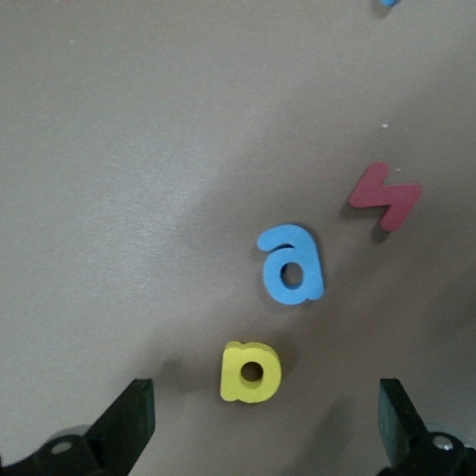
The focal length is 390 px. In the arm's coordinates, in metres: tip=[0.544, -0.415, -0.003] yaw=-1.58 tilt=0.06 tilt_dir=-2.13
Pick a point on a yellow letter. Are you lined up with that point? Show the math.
Yellow letter: at (245, 391)
Spot straight below the gripper: (267, 385)
Error right in the picture ≈ -0.009 m
Error up in the picture ≈ -0.002 m
Picture right, in the arm's axes = (cos(yaw), sin(yaw)) = (cos(-1.58), sin(-1.58)) = (-0.009, -1.000)
Picture up, in the arm's axes = (-sin(yaw), cos(yaw)) = (1.000, -0.009)
Move = error right × picture right + error up × picture up = -0.009 × (-0.009, -1.000) + (-0.002) × (1.000, -0.009) = (-0.002, 0.009) m
New position = tip + move = (0.544, -0.415) + (-0.002, 0.009) = (0.542, -0.406) m
Length of the move = √((-0.002)² + 0.009²) = 0.009 m
Lined up (within 0.02 m)? 0.009 < 0.02, so yes
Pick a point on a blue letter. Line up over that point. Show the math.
Blue letter: at (290, 243)
Spot straight below the gripper: (267, 385)
Error right in the picture ≈ 0.011 m
Error up in the picture ≈ 0.062 m
Picture right, in the arm's axes = (cos(yaw), sin(yaw)) = (cos(-1.58), sin(-1.58)) = (-0.009, -1.000)
Picture up, in the arm's axes = (-sin(yaw), cos(yaw)) = (1.000, -0.009)
Move = error right × picture right + error up × picture up = 0.011 × (-0.009, -1.000) + 0.062 × (1.000, -0.009) = (0.062, -0.012) m
New position = tip + move = (0.544, -0.415) + (0.062, -0.012) = (0.606, -0.427) m
Length of the move = √(0.062² + (-0.012)²) = 0.063 m
Lined up before moving (within 0.02 m)? 0.063 ≥ 0.02, so no
